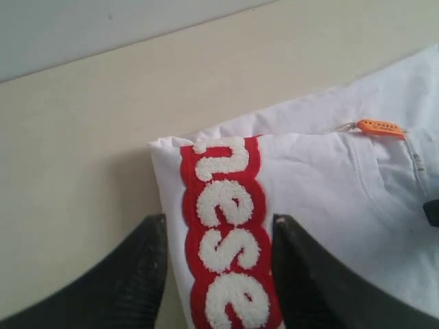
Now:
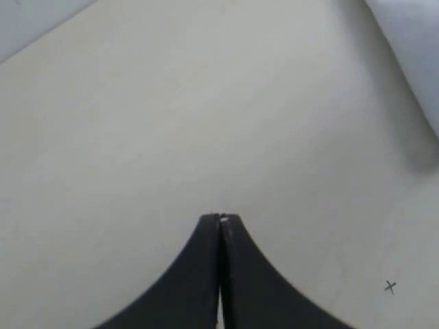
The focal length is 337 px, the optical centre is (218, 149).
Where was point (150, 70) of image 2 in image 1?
[218, 112]
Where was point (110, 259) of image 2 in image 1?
hidden
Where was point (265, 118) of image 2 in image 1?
[313, 198]
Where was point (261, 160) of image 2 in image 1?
hidden
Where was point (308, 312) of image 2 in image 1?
on the gripper
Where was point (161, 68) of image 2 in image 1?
[229, 113]
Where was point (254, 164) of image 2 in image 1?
hidden
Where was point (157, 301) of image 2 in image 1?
on the gripper
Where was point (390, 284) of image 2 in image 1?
out of view
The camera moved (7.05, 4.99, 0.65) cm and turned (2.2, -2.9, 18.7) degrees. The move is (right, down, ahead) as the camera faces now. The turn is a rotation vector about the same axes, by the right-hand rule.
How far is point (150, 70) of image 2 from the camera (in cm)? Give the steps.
In image 1: (218, 112)
Lens distortion: small
With the camera's turn undone = (218, 112) rotated by (-2.2, 2.9, -18.7) degrees = (225, 124)
Shift in x = 225 − 150 = 75 px
Pixels from centre = 225 − 218 = 7 px
Depth = (focal length × move right − pixels from centre × move ahead) / shift = (337 × 7.05 − 7 × 0.65) / 75 = (2375.85 − 4.55) / 75 = 2371.3 / 75 = 31.6 cm
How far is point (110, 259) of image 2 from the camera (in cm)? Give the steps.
In image 1: hidden, so can't triangulate
Estimated depth ≈ 26.5 cm
